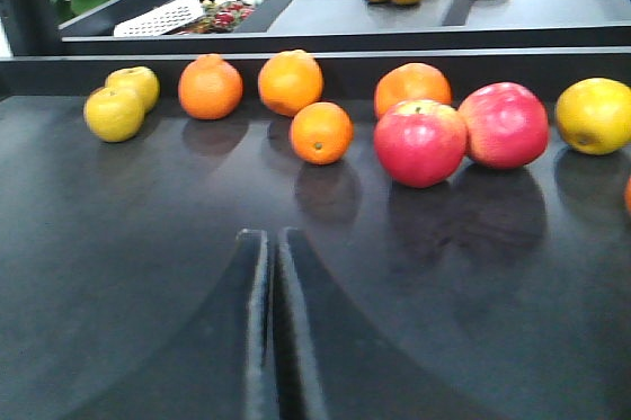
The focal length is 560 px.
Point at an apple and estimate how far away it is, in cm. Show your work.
Pixel: (507, 118)
Edges: (495, 84), (515, 167)
Apparent size = √((515 - 495)² + (167 - 84)²) = 85 px
Physical size ≈ 9.2 cm
Distance from the camera = focal length × physical size / apparent size = 560 × 9.2 / 85 = 60.6 cm
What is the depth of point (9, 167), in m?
0.80
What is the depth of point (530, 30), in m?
0.84
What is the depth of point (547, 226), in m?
0.53
